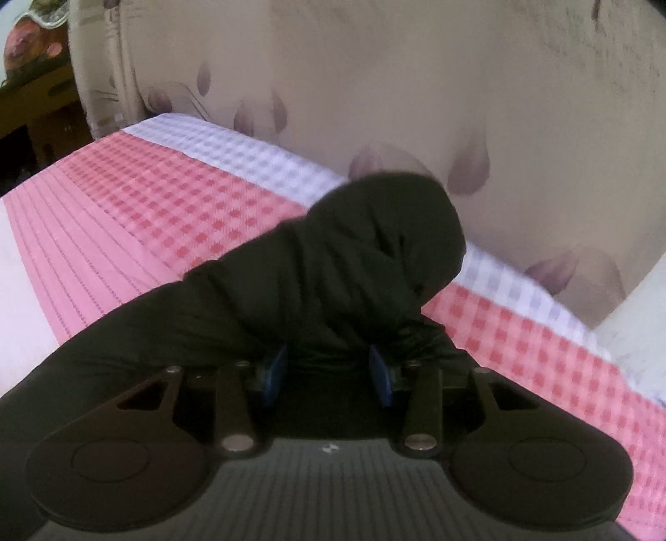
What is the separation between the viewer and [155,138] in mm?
484

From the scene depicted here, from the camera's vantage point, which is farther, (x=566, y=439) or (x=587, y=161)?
(x=587, y=161)

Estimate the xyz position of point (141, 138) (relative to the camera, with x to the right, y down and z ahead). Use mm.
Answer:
(-384, -285, 485)

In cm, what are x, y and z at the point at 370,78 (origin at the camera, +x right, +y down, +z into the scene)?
(4.3, -23.5, 30.4)

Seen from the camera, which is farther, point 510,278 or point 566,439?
point 510,278

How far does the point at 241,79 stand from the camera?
41.8 cm

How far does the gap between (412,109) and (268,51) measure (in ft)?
0.77

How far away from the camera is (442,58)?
0.795 ft

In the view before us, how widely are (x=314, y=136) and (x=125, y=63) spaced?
0.56 m

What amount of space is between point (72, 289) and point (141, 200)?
0.16 metres

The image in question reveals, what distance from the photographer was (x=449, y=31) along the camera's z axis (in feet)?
0.71

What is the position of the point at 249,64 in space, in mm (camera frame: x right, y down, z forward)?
(-134, -343, 391)

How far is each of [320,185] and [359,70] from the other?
0.16 metres

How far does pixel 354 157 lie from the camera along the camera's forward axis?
391 millimetres

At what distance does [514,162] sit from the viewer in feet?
0.86

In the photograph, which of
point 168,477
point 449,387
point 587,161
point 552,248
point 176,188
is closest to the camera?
point 168,477

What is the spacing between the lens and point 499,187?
292 mm

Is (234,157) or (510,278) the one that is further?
(234,157)

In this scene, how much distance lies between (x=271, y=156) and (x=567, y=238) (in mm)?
419

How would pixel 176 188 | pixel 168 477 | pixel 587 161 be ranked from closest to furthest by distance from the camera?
pixel 168 477, pixel 587 161, pixel 176 188

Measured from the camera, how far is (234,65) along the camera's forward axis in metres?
0.41

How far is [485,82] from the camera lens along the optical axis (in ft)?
0.75

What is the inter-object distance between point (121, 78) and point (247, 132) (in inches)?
17.15
